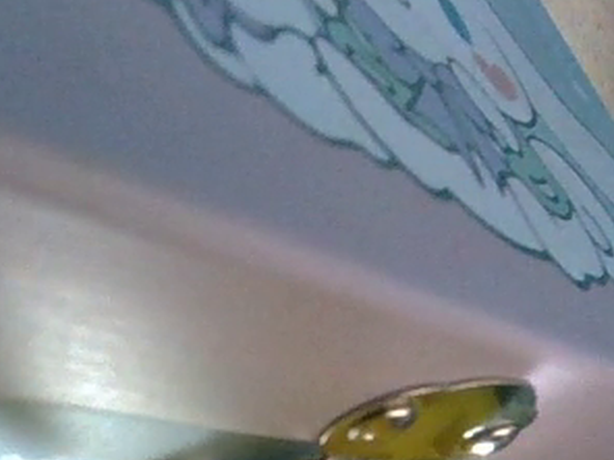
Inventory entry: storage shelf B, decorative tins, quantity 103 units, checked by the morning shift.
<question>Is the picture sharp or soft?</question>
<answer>Soft and grainy</answer>
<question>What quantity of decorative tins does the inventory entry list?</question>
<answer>The entry lists 103 units of decorative tins.</answer>
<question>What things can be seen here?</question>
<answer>A surface with a pastel cartoon drawing, a shiny yellow-green object</answer>
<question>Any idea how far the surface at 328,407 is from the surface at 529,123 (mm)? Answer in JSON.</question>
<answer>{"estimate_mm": 54}</answer>
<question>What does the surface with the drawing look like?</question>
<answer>It is a greyish-purple surface with a pale, rounded edge and a shiny side below it.</answer>
